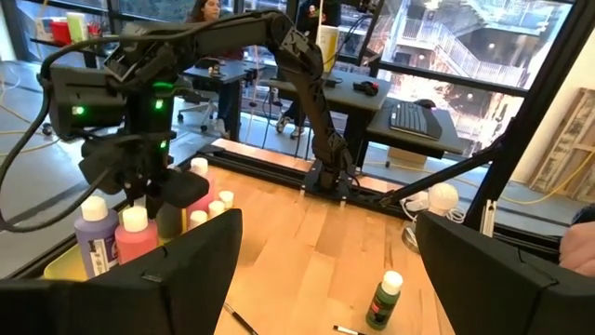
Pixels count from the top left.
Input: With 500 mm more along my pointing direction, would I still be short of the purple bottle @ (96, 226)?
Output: No.
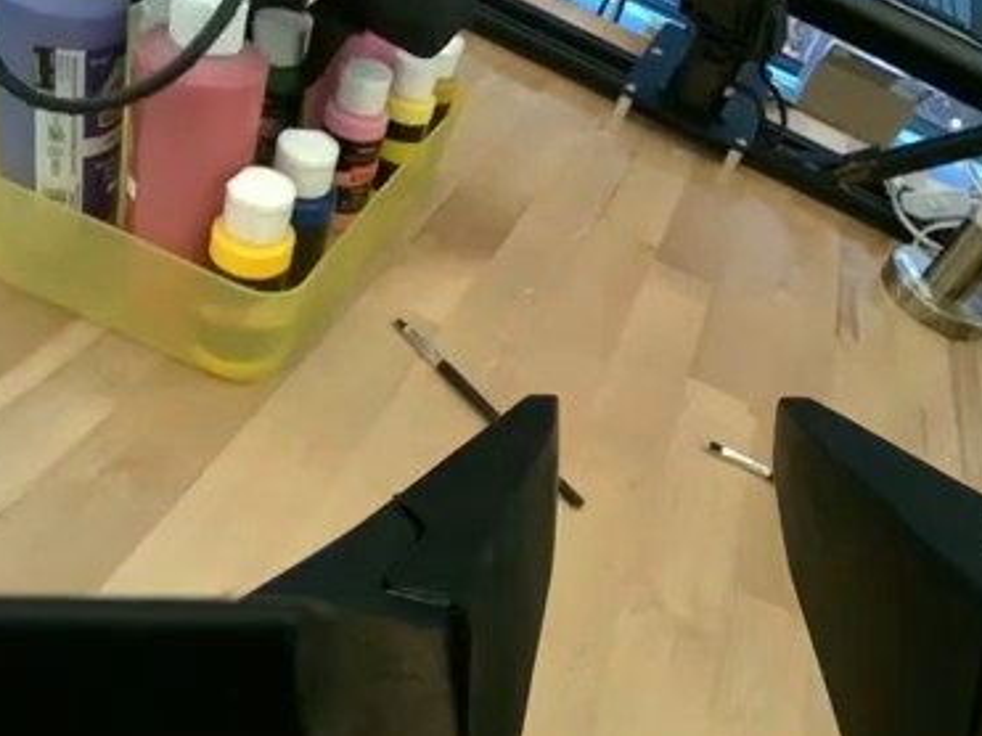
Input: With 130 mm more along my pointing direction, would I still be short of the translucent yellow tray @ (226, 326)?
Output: Yes.
